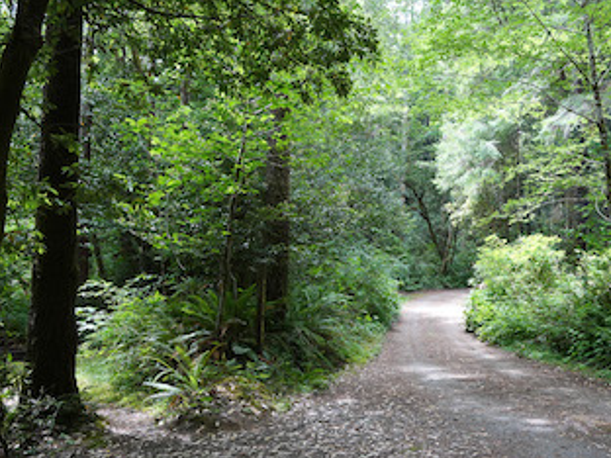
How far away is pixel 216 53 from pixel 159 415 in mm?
4283

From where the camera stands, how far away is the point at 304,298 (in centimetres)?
1036

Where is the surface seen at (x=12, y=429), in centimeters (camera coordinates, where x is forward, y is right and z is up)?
(562, -282, -203)

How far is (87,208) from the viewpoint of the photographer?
27.5 ft

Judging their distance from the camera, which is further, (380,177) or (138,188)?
(380,177)

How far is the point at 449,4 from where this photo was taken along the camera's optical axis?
39.1ft

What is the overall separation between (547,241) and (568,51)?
719cm

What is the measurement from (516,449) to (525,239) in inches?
524

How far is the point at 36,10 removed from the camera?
3.67 metres

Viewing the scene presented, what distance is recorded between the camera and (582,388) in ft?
23.9

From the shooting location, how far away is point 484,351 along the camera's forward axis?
11.6 meters

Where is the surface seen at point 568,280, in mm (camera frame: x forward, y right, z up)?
(12277, 7163, -1396)

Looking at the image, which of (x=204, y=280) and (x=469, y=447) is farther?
(x=204, y=280)

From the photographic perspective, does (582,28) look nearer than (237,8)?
No

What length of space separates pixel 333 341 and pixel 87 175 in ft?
17.6

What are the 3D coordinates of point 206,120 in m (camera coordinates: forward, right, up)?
(11.27, -1.90, 2.24)

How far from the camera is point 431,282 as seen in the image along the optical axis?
1188 inches

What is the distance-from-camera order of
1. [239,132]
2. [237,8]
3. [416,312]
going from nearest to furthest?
[237,8], [239,132], [416,312]

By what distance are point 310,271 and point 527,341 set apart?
229 inches

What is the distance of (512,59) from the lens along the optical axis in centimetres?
1155

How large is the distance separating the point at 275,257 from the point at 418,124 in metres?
24.5

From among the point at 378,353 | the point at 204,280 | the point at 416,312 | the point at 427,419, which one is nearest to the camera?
the point at 427,419

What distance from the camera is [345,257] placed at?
13.5 m
